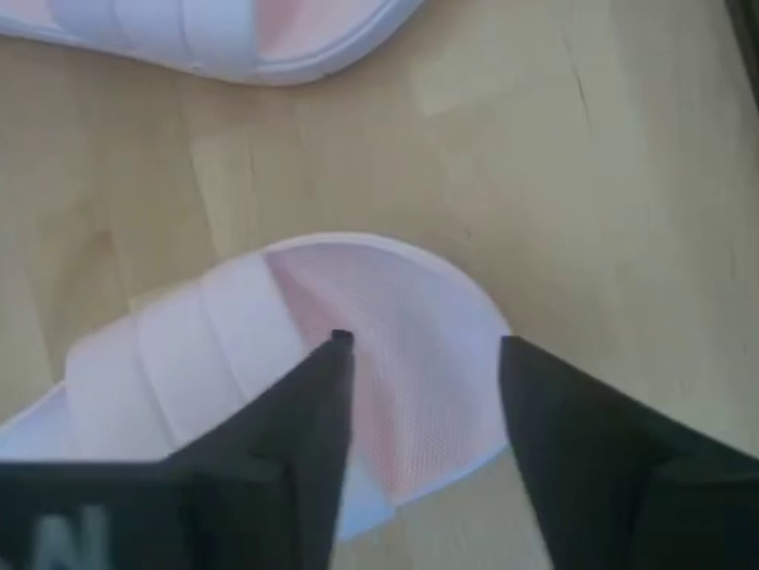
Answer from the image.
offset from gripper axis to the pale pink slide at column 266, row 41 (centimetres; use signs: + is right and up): (-4.5, 7.1)
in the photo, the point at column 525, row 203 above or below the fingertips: above
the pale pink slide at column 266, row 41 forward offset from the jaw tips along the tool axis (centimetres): 9.4
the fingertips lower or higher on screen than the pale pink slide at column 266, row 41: lower
